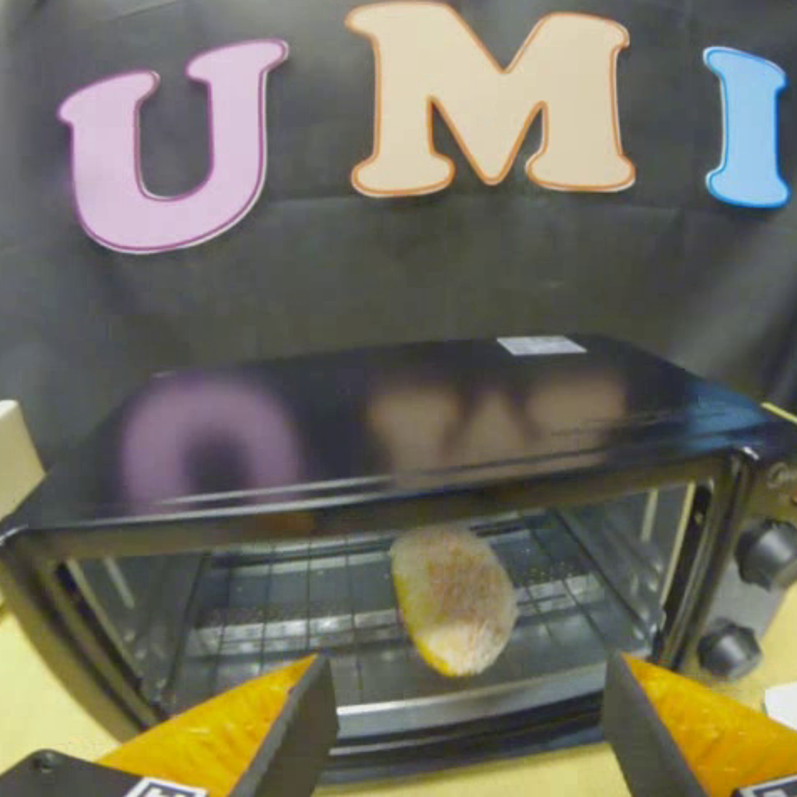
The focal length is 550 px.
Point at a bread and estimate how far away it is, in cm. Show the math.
Position in the image: (452, 598)
Opposite edges: (399, 610), (515, 590)
Apparent size = sqrt((515 - 399)^2 + (610 - 590)^2) = 118 px
Physical size: about 5.1 cm
Distance from the camera = focal length * physical size / apparent size = 550 * 5.1 / 118 = 23.8 cm
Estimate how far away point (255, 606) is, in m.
0.29
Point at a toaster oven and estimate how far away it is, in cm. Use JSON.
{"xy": [406, 501], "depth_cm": 16.4}
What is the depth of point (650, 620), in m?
0.26
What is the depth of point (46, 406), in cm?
57.4
